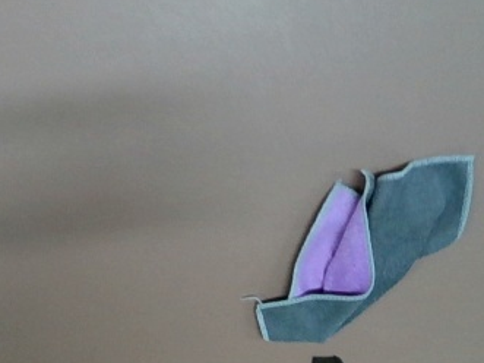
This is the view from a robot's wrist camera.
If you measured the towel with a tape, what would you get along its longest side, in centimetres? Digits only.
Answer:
27.6
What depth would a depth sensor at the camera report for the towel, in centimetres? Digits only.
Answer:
56.8
